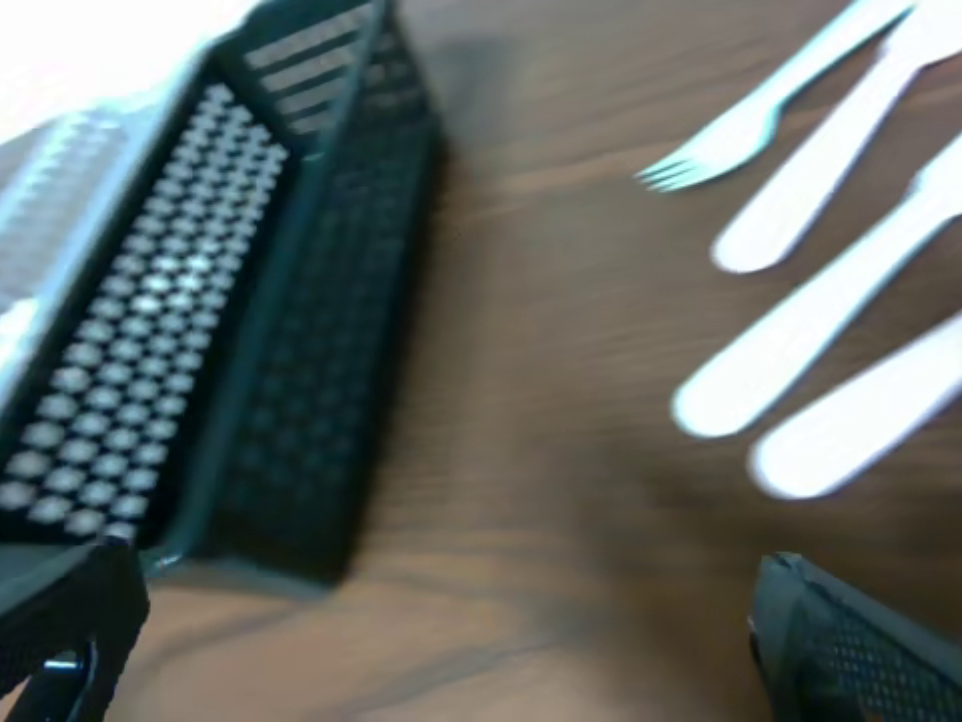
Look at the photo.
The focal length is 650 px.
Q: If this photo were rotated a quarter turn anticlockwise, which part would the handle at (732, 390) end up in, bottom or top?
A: Top
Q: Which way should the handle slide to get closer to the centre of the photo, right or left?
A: Left
